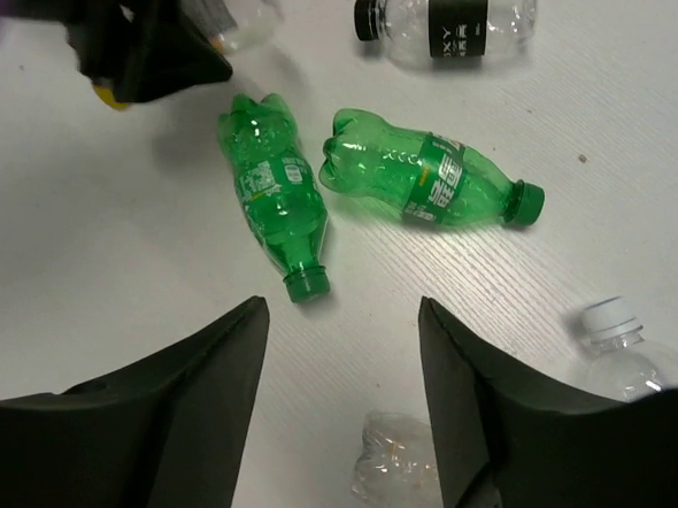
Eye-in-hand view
In the camera's view, which way would the black cap @ (366, 6) need to slide to line up with the white cap @ (610, 318): left or right?
[A] right
[B] left
A
If the wrist camera were remounted upside down, on which side of the bottle @ (276, 190) would the gripper show up in its photos, right or left?
[A] left
[B] right
A
If you crop this photo from the bottom edge upward, is the black cap @ (366, 6) the last of the two to be cut away, compared with the white cap @ (610, 318)?
[A] yes
[B] no
A
Reading the photo right to left like a line of Arabic text, do you come to the white cap @ (610, 318) after or before the photo's centre?
[A] after
[B] before
B
